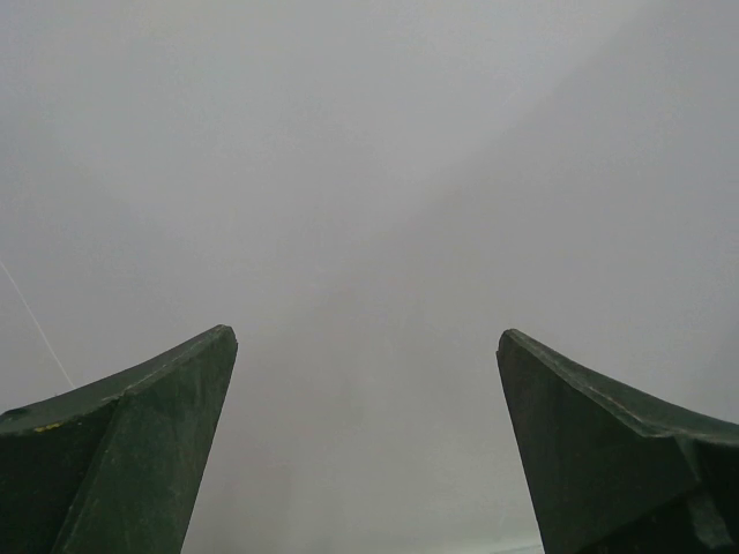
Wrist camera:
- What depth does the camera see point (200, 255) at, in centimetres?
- Somewhere near 35.8 centimetres.
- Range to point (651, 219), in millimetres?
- 406 millimetres or so.
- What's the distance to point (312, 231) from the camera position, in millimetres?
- It's about 365 millimetres away.
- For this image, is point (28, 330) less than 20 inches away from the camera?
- Yep
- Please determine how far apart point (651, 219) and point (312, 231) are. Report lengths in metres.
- 0.307 metres or so.
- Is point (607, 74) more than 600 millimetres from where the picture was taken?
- Nope
